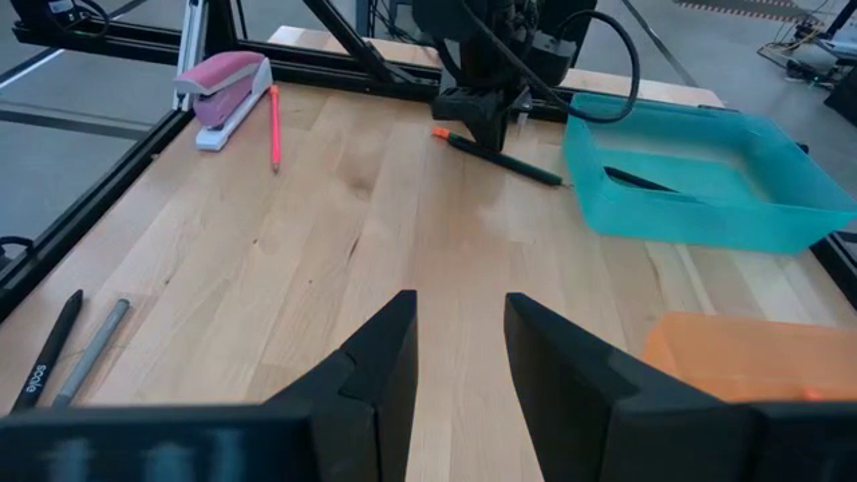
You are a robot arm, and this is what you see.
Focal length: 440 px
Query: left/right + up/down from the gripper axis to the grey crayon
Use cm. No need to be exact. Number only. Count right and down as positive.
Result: (-25, 13)
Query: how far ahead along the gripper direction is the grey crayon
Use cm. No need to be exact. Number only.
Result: 14
